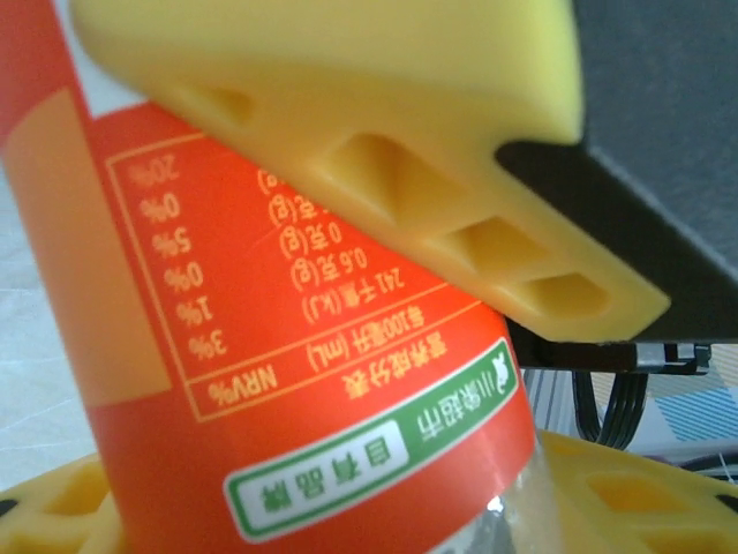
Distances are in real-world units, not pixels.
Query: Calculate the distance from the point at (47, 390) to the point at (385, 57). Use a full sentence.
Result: The actual distance between the point at (47, 390) and the point at (385, 57) is close to 24.2 centimetres.
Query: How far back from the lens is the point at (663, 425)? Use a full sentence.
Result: Along the camera's viewing axis, the point at (663, 425) is 63.5 centimetres out.
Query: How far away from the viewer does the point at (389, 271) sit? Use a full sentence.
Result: The distance between the lens and the point at (389, 271) is 5.0 centimetres.
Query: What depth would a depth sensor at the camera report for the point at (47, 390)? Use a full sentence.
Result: From the viewpoint of this photo, the point at (47, 390) is 20.9 centimetres away.
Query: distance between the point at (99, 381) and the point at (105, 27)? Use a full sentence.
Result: A straight line from the point at (99, 381) to the point at (105, 27) would be 3.5 centimetres long.
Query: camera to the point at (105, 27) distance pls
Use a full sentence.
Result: The range from the camera to the point at (105, 27) is 3.8 centimetres.
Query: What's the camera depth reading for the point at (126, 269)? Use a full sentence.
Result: The estimated depth of the point at (126, 269) from the camera is 4.4 centimetres.
